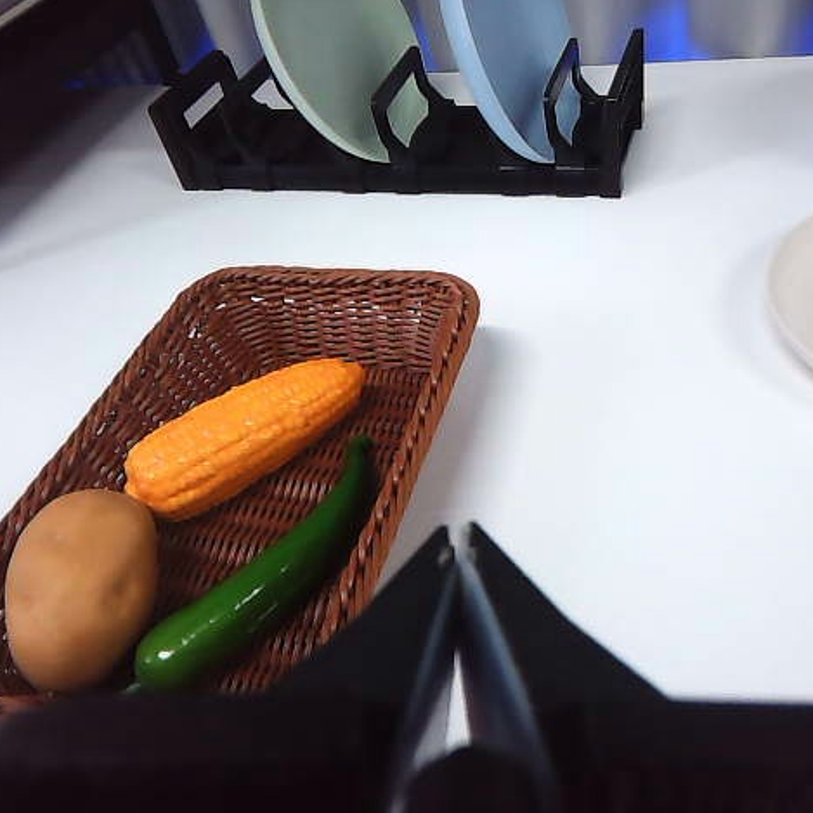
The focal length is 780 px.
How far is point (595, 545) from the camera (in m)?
0.388
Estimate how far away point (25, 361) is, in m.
0.569
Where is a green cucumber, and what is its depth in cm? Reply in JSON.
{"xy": [259, 588], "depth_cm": 34.5}
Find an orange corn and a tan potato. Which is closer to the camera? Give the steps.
Orange corn: pixel (241, 434), depth ~ 40.2 cm
Tan potato: pixel (78, 585), depth ~ 32.9 cm
Depths: 32.9 < 40.2
Answer: tan potato
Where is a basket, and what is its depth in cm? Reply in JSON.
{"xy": [411, 321], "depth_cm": 46.4}
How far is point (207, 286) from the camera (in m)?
0.487
